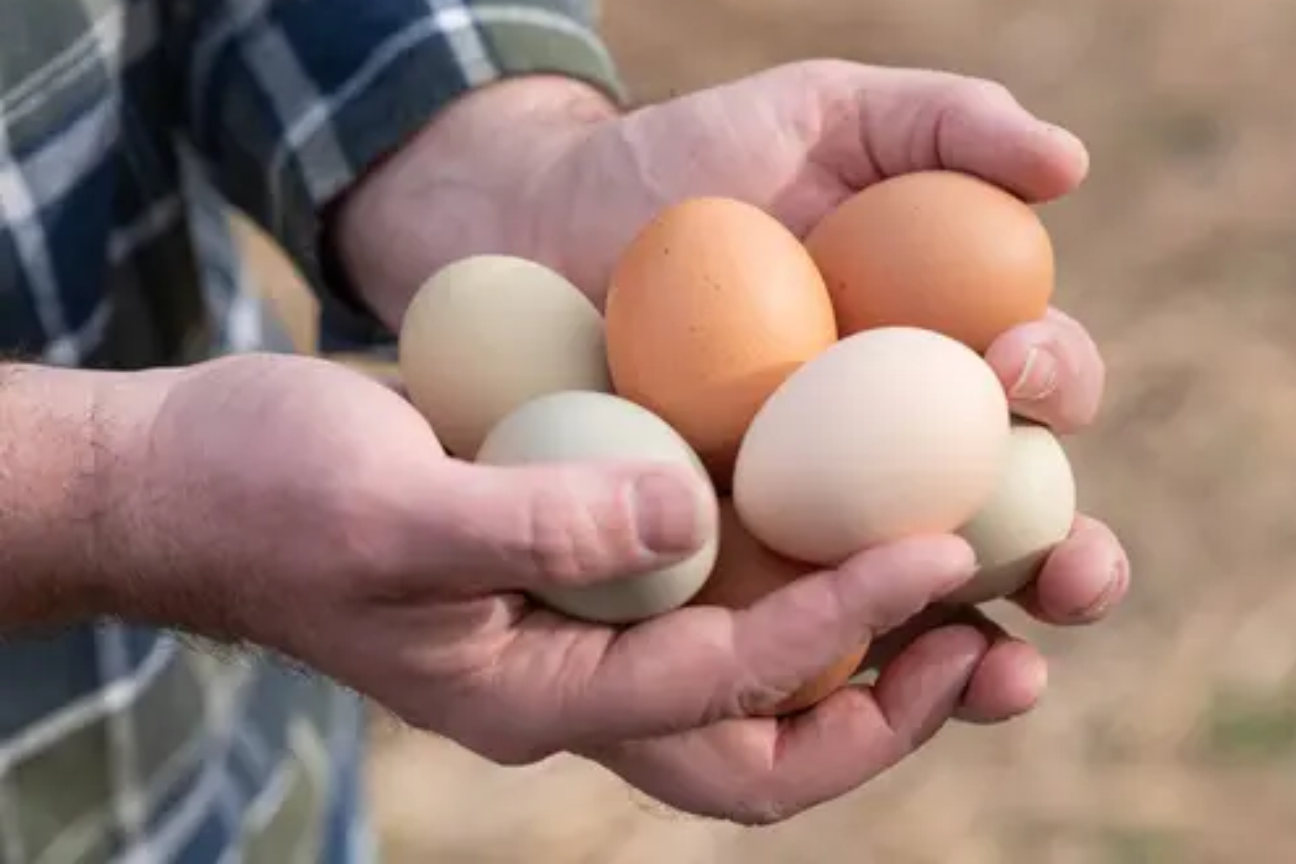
the cream colored egg seen at (873, 446) long side: 5.5 cm.
the egg seen at (713, 320) grip opening: 4.5 cm.
gripper opening for the cream colored egg seen at (873, 446): 3.8 cm.
point-to-point distance the cream colored egg seen at (873, 446)–the egg seen at (713, 320): 4.6 cm.
